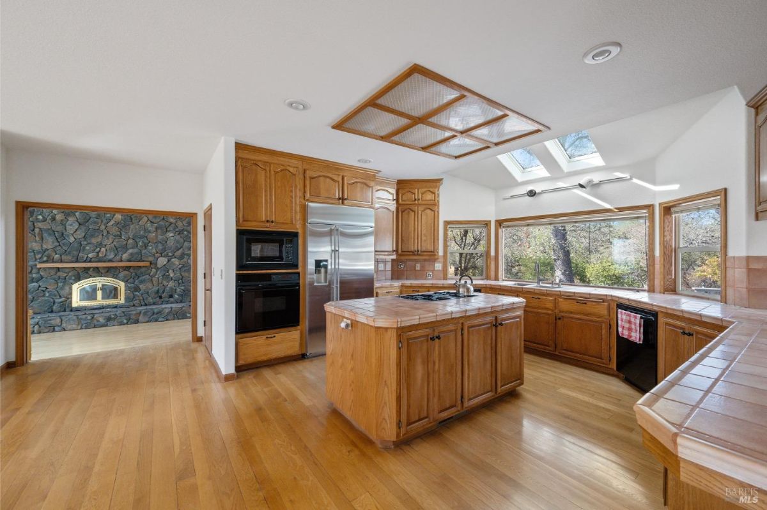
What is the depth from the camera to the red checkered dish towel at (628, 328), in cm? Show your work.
Opposite edges: (618, 309), (642, 343)
Physical size across the line of sight ≈ 40.4 cm
Apparent size = √((642 - 618)² + (343 - 309)²) = 42 px
Focal length ≈ 310 px
Depth = focal length × physical size / apparent size = 310 × 40.4 / 42 = 298.2 cm
